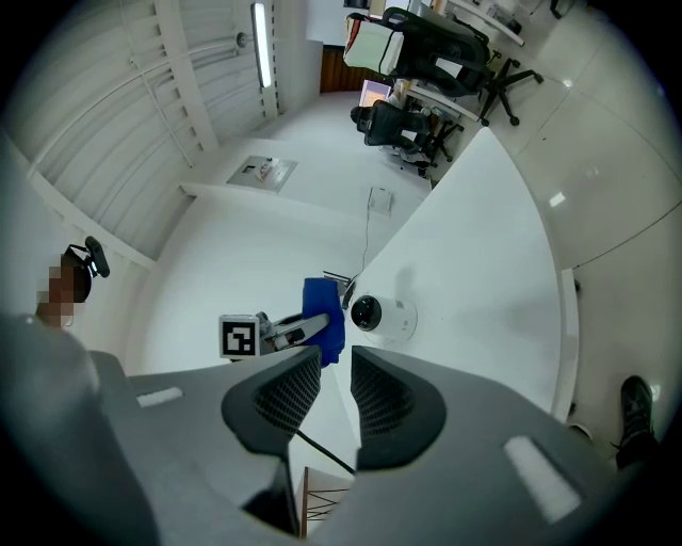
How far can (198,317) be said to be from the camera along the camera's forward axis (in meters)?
1.028

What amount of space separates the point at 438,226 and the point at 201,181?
2.038 m

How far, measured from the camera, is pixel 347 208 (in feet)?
4.192

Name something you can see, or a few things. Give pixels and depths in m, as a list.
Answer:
- dark lens (366, 312): 0.269 m
- cloth (324, 294): 0.291 m

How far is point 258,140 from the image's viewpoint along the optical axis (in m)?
1.542

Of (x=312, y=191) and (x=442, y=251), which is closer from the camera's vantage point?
(x=442, y=251)

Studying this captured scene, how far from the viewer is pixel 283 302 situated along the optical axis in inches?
46.22

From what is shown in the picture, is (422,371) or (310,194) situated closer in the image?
(422,371)

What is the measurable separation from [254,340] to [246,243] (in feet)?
4.357

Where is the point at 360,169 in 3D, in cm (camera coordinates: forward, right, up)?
(148.8, 22.7, 101.6)

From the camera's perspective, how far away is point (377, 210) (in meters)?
1.296

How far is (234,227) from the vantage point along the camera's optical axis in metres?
1.339

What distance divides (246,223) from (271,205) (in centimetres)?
29.3

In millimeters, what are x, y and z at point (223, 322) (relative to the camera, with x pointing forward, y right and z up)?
(203, -171, -81)

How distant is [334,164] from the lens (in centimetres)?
146.6

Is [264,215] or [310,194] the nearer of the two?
[310,194]

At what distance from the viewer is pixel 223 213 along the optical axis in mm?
1377

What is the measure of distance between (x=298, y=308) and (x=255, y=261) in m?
0.541
